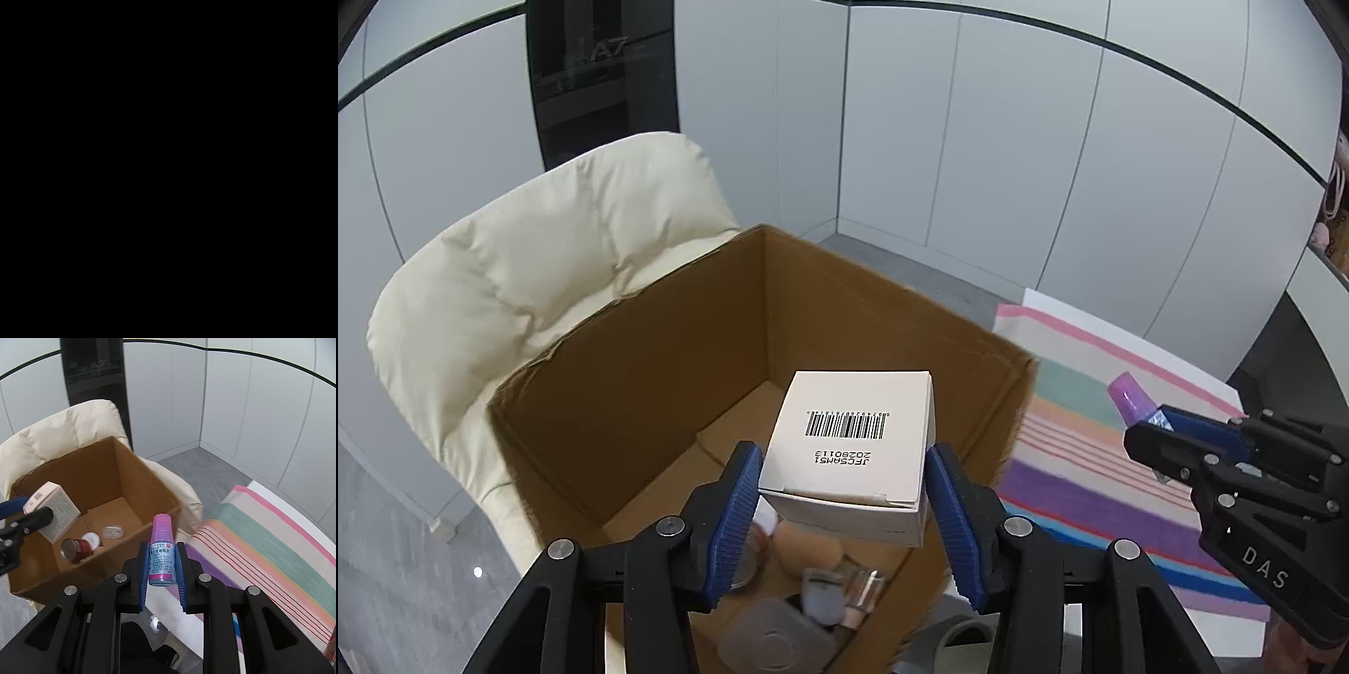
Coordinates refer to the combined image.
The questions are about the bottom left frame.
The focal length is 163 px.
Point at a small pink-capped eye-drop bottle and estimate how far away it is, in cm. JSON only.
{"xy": [162, 553], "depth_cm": 10.6}
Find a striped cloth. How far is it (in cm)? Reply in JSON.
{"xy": [278, 550], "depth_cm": 34.2}
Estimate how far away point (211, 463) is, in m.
1.395
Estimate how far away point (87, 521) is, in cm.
46.0
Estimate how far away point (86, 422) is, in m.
0.478
